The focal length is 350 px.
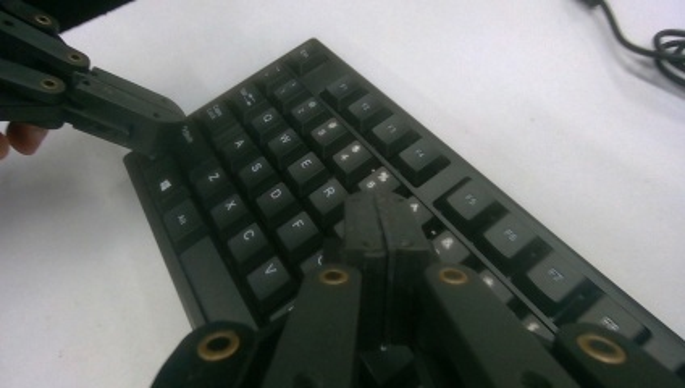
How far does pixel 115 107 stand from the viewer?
153mm

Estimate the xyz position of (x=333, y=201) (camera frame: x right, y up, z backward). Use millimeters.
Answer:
(-3, -3, -145)

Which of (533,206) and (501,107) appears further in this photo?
(501,107)

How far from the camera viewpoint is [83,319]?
0.522 ft

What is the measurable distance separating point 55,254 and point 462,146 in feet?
0.71

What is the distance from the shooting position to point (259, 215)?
0.15 metres

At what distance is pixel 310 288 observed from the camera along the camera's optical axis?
6.3 cm

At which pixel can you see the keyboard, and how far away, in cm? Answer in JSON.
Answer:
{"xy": [267, 162], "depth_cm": 16.2}

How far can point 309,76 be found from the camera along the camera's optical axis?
7.55 inches

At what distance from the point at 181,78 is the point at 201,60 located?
19 mm

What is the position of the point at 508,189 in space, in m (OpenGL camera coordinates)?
(0.076, 0.002, -0.159)

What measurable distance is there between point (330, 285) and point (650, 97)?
0.20 meters

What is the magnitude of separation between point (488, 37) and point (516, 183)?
0.341 feet

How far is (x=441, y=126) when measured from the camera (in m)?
0.18

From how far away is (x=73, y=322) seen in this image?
159mm

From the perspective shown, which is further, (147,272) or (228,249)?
(147,272)

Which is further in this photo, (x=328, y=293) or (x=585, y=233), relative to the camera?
(x=585, y=233)

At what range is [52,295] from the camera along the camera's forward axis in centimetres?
16.8
